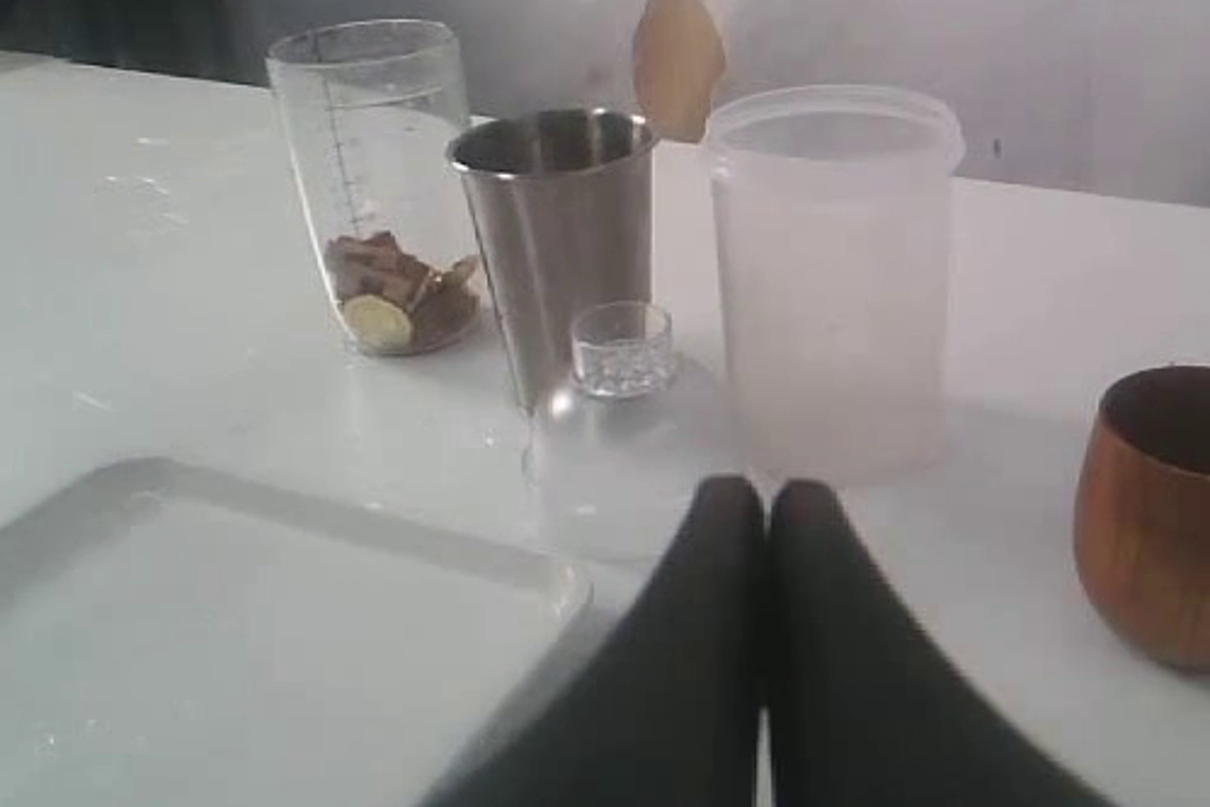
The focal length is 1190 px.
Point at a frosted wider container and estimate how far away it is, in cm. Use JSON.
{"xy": [830, 175], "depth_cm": 43.1}
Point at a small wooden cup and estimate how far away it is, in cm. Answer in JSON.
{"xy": [1206, 488], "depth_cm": 34.8}
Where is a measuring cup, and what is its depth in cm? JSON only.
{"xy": [372, 90], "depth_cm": 54.1}
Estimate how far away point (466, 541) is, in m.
0.44
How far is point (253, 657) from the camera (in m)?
0.40
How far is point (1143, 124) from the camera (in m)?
0.85
